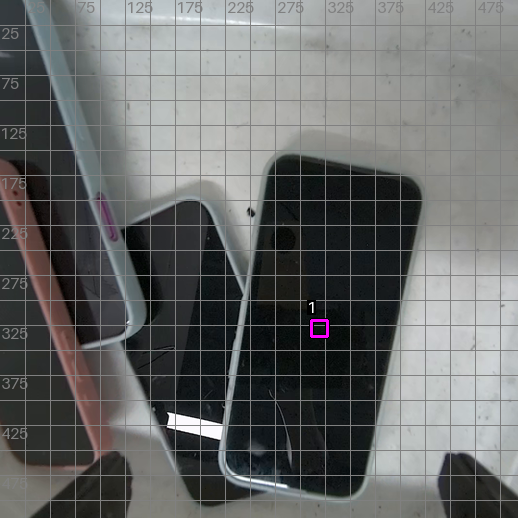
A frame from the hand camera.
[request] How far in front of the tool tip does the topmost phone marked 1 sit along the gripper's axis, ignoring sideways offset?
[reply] 64 mm
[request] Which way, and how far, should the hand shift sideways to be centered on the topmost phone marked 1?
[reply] 15 mm right
